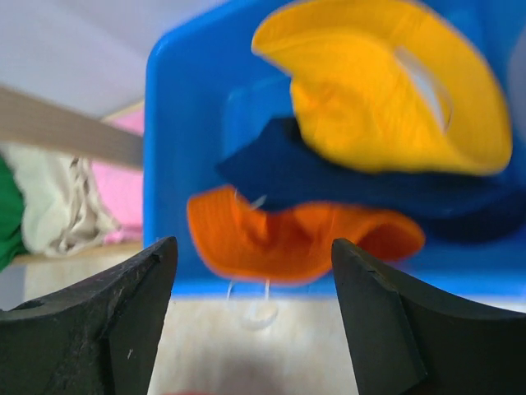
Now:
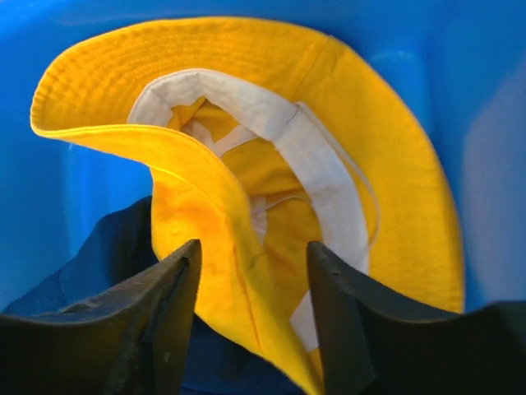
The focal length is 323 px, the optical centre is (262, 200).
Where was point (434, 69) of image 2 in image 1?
[484, 14]
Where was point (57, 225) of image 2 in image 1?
[217, 149]
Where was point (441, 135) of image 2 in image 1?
[490, 51]
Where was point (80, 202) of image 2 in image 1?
[231, 136]
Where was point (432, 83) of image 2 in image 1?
[483, 23]
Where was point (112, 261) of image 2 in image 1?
[283, 130]
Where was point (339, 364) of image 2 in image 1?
on the gripper
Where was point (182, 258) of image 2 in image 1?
on the gripper
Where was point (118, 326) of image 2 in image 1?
on the gripper
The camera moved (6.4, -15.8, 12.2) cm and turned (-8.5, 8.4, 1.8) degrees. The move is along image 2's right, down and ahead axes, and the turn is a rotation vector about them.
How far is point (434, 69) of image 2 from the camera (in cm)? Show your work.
In image 1: (484, 14)
Lens distortion: small
Corrected for the turn = (484, 14) rotated by (8.5, -8.4, -1.8) degrees = (432, -42)
Parallax in y = -42 - 69 = -111 px
Pixels from centre = -42 - 200 = -242 px
Depth = (focal length × move down - pixels from centre × move ahead) / parallax = (323 × (-15.8) - (-242) × 12.2) / (-111) = (-5103.4 - (-2952.4)) / (-111) = -2151 / (-111) = 19.4 cm
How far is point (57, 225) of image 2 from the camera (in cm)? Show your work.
In image 1: (217, 149)
Lens distortion: small
Corrected for the turn = (217, 149) rotated by (8.5, -8.4, -1.8) degrees = (162, 98)
Parallax in y = 98 - 225 = -127 px
Pixels from centre = 98 - 200 = -102 px
Depth = (focal length × move down - pixels from centre × move ahead) / parallax = (323 × (-15.8) - (-102) × 12.2) / (-127) = (-5103.4 - (-1244.4)) / (-127) = -3859 / (-127) = 30.4 cm
